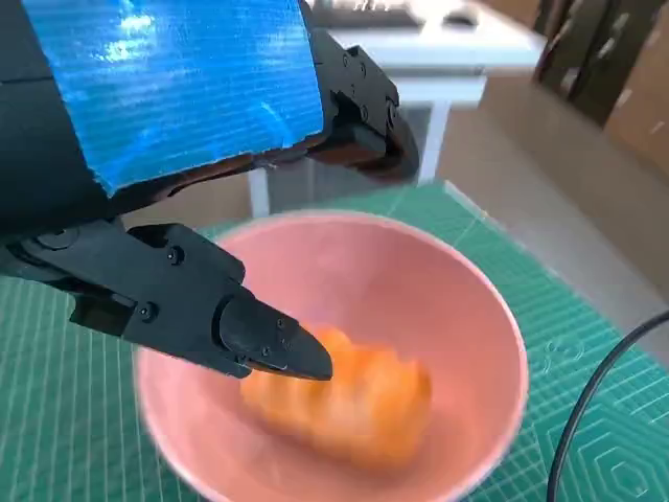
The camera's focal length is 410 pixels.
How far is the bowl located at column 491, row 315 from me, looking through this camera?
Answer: 23.5 cm
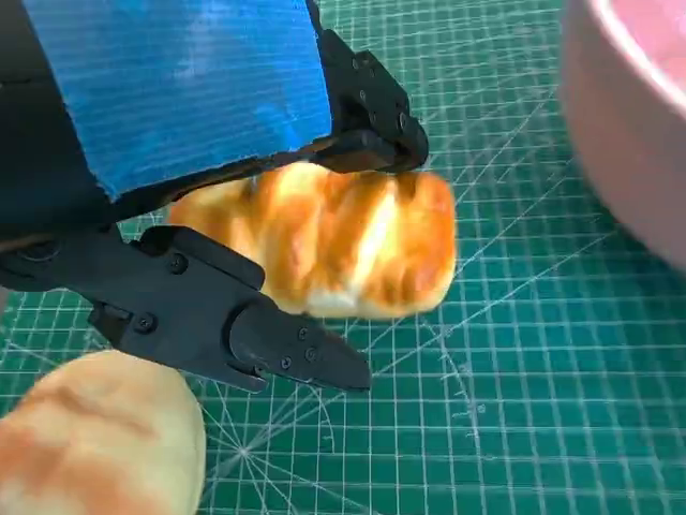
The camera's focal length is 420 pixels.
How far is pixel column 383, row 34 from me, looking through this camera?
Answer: 25.2 cm
